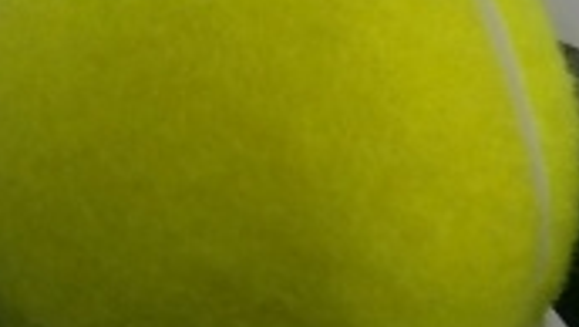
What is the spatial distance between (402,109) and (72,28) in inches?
1.08

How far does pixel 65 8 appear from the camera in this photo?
2.33 inches

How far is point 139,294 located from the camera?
58mm

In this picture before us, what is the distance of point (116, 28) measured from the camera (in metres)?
0.06

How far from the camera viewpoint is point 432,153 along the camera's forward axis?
0.198 feet

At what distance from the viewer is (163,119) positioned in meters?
0.06

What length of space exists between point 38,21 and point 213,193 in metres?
0.02

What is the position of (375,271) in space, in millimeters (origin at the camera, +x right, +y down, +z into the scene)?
(6, 8, 59)

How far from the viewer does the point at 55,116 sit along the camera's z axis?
0.06m

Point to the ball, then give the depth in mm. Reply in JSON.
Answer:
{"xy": [250, 163], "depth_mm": 57}

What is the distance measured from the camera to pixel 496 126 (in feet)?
0.21

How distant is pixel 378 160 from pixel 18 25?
3.2 cm

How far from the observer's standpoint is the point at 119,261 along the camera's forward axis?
0.06 metres

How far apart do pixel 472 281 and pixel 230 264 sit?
0.78 inches

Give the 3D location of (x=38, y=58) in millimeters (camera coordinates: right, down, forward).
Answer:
(-21, -9, 59)
